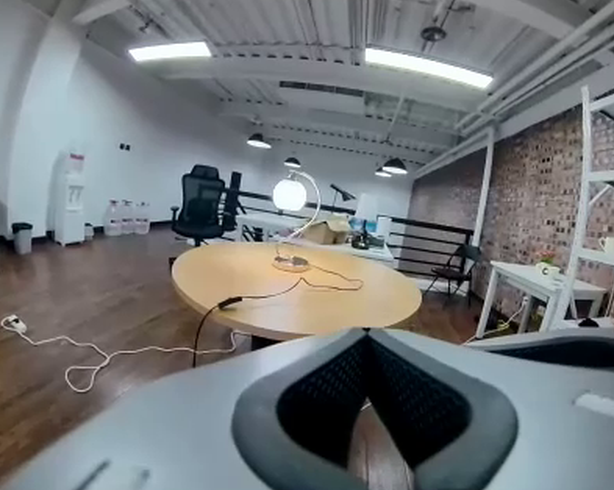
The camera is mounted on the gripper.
Operator: Is the lamp at (291,195) nearer the camera than the spot at pixel (197,325), or is it the reverse?
Robot: the lamp at (291,195)
Operator: how far away is the spot at pixel (477,36) from the camera in this shot
A rough figure will do.
Robot: 1.4 meters
Operator: Which sits in front relative to the camera, the spot at pixel (571,133) or the spot at pixel (316,27)?
Robot: the spot at pixel (571,133)
Operator: Please tell me the depth of the spot at pixel (506,111) as seen from the camera. A rough figure will do.
Robot: 2.1 meters
Operator: Which object has the greater depth, the spot at pixel (372,306) or the spot at pixel (466,19)?
Robot: the spot at pixel (466,19)
